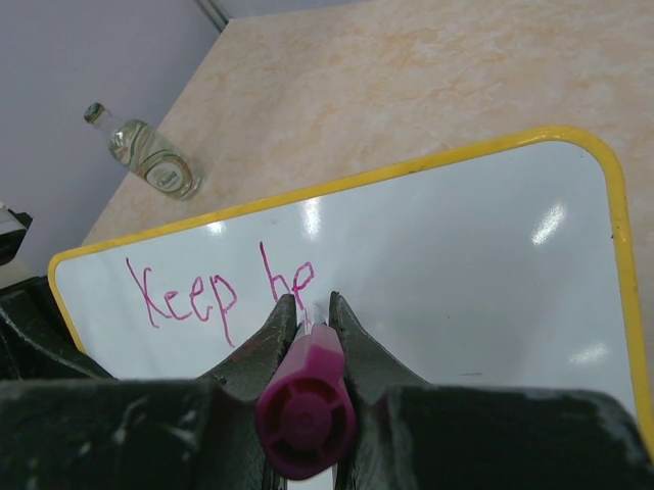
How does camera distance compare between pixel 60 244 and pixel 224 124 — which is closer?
pixel 224 124

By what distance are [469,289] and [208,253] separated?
5.62 inches

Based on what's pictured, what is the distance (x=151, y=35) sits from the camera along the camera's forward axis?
0.735m

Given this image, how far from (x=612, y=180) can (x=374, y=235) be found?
9.6 cm

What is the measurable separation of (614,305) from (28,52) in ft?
2.601

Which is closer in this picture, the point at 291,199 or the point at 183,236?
the point at 291,199

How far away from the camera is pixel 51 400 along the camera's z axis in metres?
0.038

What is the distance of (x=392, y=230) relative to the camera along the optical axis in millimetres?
185

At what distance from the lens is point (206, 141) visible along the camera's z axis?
641mm

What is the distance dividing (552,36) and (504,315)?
395 millimetres

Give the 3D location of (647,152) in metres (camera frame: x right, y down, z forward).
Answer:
(0.270, -0.081, 0.333)

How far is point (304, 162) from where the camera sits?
0.517m

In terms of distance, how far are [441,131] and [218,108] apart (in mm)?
398

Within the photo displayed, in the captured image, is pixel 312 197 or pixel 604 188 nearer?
pixel 604 188

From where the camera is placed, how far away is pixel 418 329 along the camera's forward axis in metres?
0.197

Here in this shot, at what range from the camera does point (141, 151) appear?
1.684ft

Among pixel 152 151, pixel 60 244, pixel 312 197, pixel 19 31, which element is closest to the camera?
pixel 312 197

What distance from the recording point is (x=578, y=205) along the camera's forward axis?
0.153 metres

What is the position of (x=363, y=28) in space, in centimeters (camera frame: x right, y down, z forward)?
(5.3, -32.4, 58.3)

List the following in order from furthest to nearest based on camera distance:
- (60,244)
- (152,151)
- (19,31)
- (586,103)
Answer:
(60,244)
(19,31)
(152,151)
(586,103)

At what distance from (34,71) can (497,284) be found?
74.7 cm

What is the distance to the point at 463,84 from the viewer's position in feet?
1.488

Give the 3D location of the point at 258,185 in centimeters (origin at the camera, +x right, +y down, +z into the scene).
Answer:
(-9.3, -8.5, 53.9)
